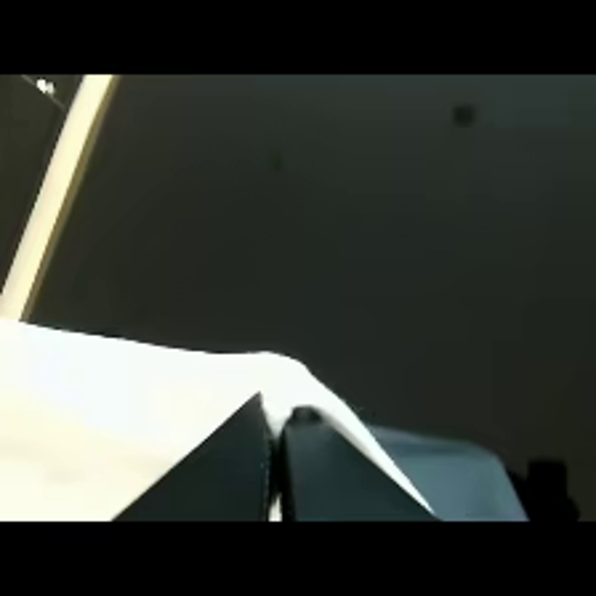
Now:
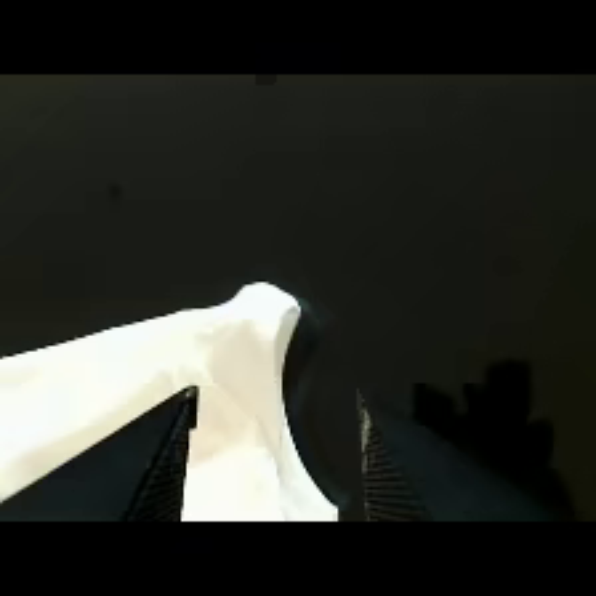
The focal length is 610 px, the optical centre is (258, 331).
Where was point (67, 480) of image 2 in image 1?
on the gripper
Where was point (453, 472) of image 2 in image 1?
on the gripper
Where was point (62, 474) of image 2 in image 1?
on the gripper
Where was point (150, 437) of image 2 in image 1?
on the gripper
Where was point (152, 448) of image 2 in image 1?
on the gripper
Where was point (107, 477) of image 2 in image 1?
on the gripper
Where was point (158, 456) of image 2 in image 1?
on the gripper
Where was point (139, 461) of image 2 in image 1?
on the gripper
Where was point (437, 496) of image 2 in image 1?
on the gripper
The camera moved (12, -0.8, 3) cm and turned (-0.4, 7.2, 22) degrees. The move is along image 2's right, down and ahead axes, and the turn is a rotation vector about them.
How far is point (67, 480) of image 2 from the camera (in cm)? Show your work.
Match in image 1: it moves with the camera, so can't triangulate
Depth ≈ 11.1 cm
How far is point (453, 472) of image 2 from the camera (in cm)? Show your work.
Match in image 1: it moves with the camera, so can't triangulate
Depth ≈ 11.5 cm
